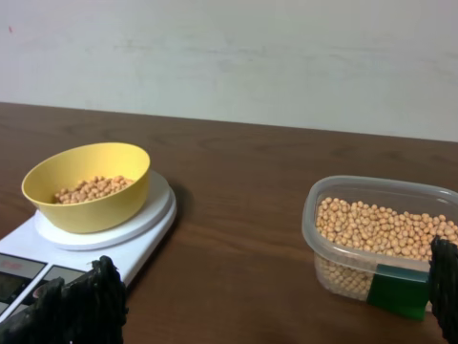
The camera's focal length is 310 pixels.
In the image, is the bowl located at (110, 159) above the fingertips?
yes

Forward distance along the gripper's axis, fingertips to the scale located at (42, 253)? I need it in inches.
6.5 in

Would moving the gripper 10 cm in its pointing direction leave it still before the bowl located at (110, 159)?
yes

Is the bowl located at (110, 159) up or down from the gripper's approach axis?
down

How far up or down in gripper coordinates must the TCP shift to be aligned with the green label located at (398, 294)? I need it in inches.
down by 4.9 in

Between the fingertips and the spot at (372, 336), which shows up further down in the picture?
the spot at (372, 336)

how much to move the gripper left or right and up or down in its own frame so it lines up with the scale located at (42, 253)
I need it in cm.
left by 21.9 cm, down by 12.8 cm

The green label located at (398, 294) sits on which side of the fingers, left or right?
right

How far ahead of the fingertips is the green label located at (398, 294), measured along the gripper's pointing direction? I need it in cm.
11.6 cm

